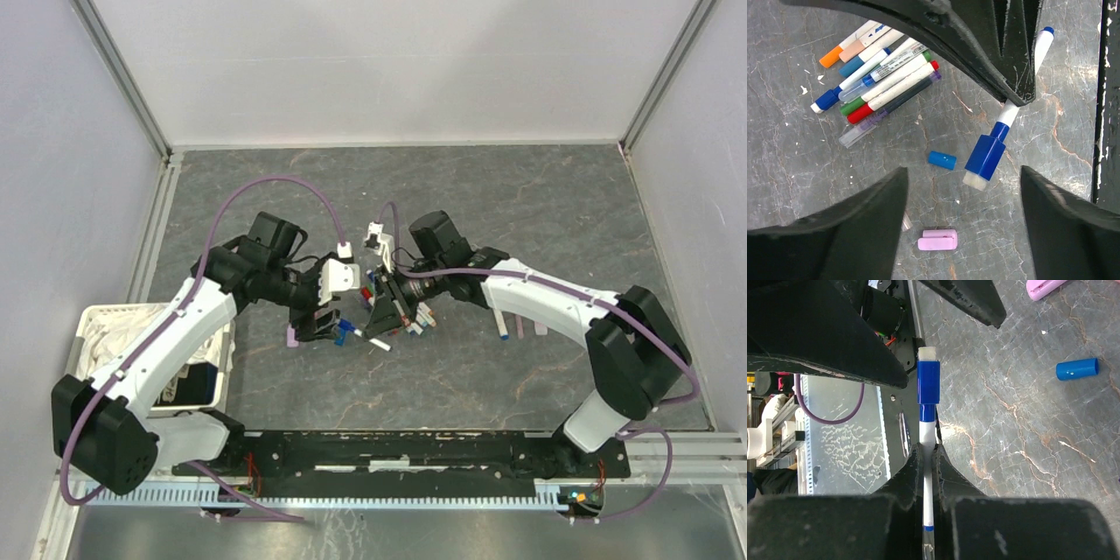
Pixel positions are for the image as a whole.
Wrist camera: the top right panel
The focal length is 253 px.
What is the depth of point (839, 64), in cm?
29.8
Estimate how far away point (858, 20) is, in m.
0.29
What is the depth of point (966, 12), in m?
0.10
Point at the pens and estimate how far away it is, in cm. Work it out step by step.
Position in the image: (890, 79)
Edge pixels: (841, 113), (929, 55)
Apparent size = sqrt((929 - 841)^2 + (113 - 55)^2) = 105 px
Actual size: about 12.1 cm
Distance from the camera = focal length * actual size / apparent size = 253 * 12.1 / 105 = 29.2 cm
